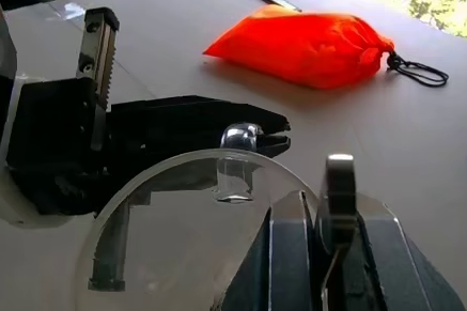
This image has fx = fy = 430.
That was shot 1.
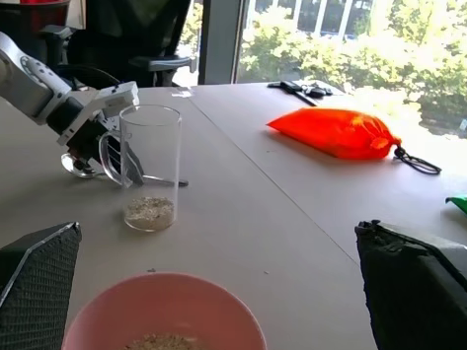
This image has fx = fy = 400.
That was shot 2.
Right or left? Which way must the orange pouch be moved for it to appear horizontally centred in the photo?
left
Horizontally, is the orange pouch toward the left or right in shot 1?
right
